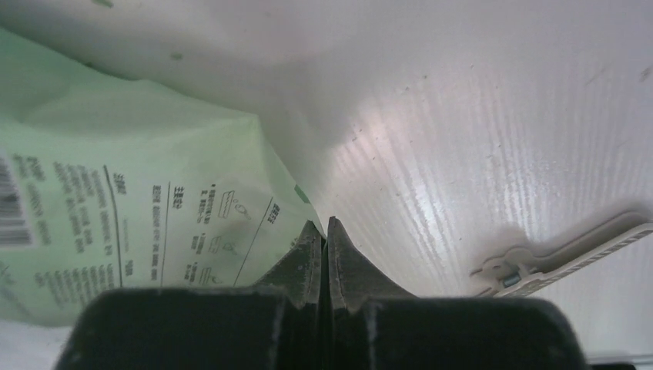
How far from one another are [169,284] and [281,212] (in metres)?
0.117

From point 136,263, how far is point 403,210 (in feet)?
0.571

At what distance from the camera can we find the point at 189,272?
0.230 meters

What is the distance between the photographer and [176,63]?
13.8cm

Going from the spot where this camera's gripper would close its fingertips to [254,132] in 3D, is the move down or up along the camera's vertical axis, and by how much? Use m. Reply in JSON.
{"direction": "up", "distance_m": 0.041}

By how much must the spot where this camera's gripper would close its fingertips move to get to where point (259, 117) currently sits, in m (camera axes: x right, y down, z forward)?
(-0.031, -0.048, 0.005)

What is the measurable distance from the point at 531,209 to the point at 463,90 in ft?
0.291

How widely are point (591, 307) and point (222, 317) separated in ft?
1.023

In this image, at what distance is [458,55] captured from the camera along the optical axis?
0.126 metres

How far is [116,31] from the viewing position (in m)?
0.131

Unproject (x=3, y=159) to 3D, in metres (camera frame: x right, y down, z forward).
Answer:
(-0.140, -0.011, 0.141)

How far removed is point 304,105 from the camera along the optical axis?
0.148 meters

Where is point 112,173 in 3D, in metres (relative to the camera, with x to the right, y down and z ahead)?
(-0.103, -0.005, 0.157)

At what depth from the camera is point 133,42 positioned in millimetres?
133

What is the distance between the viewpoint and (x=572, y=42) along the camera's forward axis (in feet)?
0.393

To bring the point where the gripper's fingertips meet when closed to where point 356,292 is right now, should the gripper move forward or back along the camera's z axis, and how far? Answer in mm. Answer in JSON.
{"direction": "back", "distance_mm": 78}

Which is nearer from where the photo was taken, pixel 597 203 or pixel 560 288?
pixel 597 203

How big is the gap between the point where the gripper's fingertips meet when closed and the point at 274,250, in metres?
0.077

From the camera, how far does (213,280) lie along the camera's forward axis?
0.788 ft

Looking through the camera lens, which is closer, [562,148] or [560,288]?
[562,148]

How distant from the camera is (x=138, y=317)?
3.2 centimetres

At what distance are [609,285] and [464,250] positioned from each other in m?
0.111

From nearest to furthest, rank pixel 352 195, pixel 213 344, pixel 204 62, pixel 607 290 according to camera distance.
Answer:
pixel 213 344 → pixel 204 62 → pixel 352 195 → pixel 607 290

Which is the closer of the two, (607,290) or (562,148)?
(562,148)

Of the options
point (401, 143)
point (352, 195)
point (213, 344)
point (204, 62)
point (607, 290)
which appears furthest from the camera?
point (607, 290)

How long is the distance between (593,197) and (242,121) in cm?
18.2

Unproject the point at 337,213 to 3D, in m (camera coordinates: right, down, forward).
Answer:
(0.005, 0.016, 0.196)
